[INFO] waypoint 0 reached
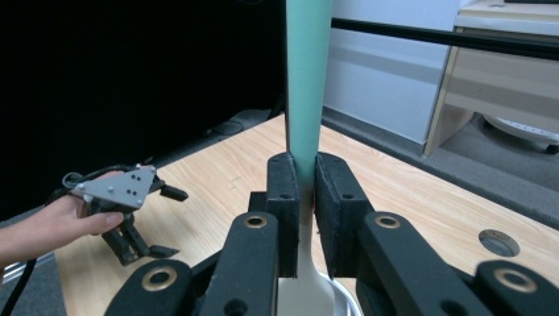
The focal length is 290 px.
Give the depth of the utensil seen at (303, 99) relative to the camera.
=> About 84 mm from the camera.
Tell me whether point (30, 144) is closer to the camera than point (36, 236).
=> no
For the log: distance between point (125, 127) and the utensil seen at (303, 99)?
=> Estimated: 1339 mm.
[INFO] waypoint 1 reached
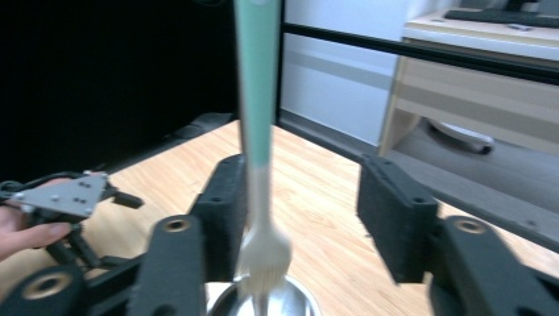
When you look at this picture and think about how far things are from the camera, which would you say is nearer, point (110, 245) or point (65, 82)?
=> I'd say point (110, 245).
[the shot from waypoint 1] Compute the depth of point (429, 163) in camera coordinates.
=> The depth is 1635 mm.
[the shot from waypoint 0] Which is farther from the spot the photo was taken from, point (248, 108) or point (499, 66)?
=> point (248, 108)
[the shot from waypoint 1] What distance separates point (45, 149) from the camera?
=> Looks like 1097 mm.
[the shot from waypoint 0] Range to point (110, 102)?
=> Close to 1152 mm.
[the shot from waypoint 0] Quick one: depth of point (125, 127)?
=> Roughly 1237 mm.
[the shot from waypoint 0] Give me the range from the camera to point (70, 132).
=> Maybe 1099 mm.
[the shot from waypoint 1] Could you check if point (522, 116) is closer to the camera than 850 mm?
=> no
